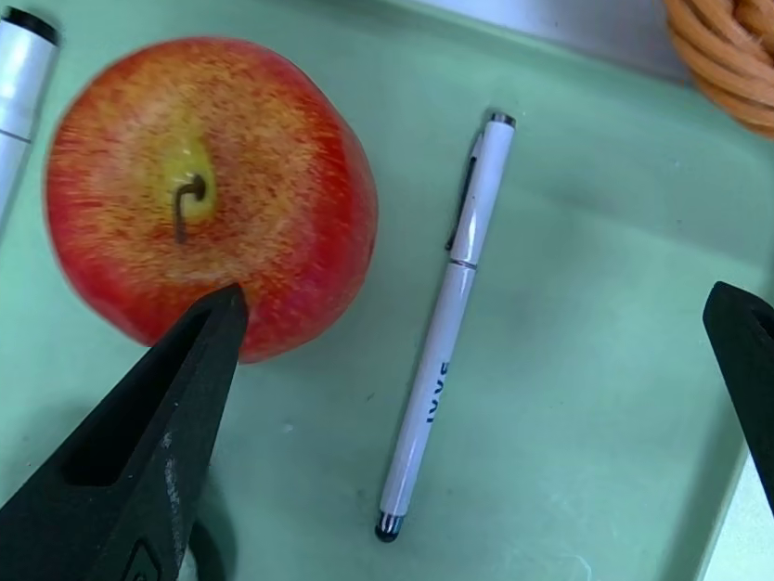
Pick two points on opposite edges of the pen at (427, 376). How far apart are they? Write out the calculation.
True size: about 14.6 cm
Opposite edges: (383, 541), (500, 113)
Size in the image = sqrt((500 - 383)^2 + (541 - 113)^2) = 444 px
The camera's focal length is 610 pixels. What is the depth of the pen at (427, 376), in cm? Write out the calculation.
Distance from the camera = focal length * true size / size in the image = 610 * 14.6 / 444 = 20.1 cm
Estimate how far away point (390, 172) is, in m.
0.205
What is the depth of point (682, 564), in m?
0.202
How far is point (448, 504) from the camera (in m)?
0.207
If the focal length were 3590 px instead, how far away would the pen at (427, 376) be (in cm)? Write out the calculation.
Distance from the camera = focal length * true size / size in the image = 3590 * 14.6 / 444 = 118.0 cm
